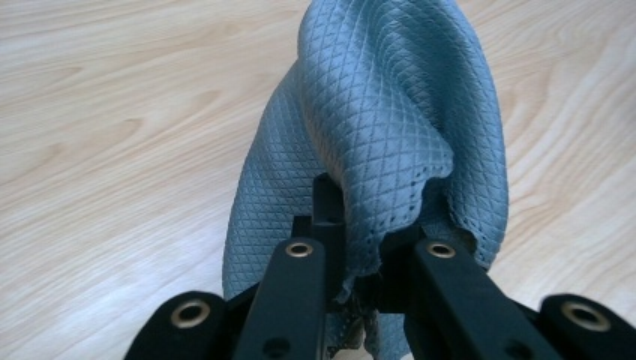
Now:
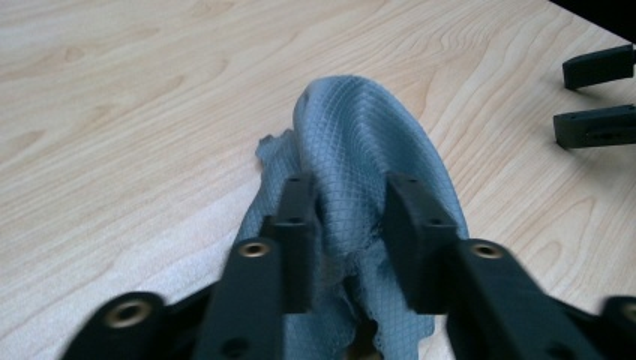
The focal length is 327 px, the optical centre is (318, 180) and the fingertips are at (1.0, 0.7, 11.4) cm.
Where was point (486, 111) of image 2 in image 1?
[610, 104]
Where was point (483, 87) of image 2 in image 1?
[604, 81]
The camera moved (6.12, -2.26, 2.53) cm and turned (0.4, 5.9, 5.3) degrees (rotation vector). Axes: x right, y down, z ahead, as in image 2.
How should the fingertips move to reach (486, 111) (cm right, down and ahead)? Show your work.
Match in image 1: (610, 104)
Lens distortion: small
Without the rotation = (610, 104) rotated by (-0.4, -5.9, -5.3) degrees = (547, 89)
Disparity in x = 547 - 486 = 61 px
Pixels from centre = 547 - 318 = 229 px
Depth = (focal length * move right - pixels from centre * move ahead) / disparity = (327 * 6.12 - 229 * 2.53) / 61 = (2001.24 - 579.37) / 61 = 1421.87 / 61 = 23.3 cm
Right of the camera = (x - centre x) * depth / focal length = (486 - 318) * 23.3 / 327 = 12.0 cm
Down from the camera = (y - centre y) * depth / focal length = (111 - 180) * 23.3 / 327 = -4.9 cm
From the fingertips = (right, down, depth) - fingertips = (12.0, -4.9, 23.3) - (1.0, 0.7, 11.4) = (11.0, -5.6, 11.9) cm
Between the fingers? no
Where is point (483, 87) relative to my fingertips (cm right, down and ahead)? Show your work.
Match in image 1: (604, 81)
Lens distortion: small
Without the rotation = (604, 81) rotated by (-0.4, -5.9, -5.3) degrees = (540, 69)
Disparity in x = 540 - 483 = 57 px
Pixels from centre = 540 - 318 = 222 px
Depth = (focal length * move right - pixels from centre * move ahead) / disparity = (327 * 6.12 - 222 * 2.53) / 57 = (2001.24 - 561.66) / 57 = 1439.58 / 57 = 25.3 cm
Right of the camera = (x - centre x) * depth / focal length = (483 - 318) * 25.3 / 327 = 12.8 cm
Down from the camera = (y - centre y) * depth / focal length = (87 - 180) * 25.3 / 327 = -7.2 cm
From the fingertips = (right, down, depth) - fingertips = (12.8, -7.2, 25.3) - (1.0, 0.7, 11.4) = (11.8, -7.9, 13.9) cm
Between the fingers? no
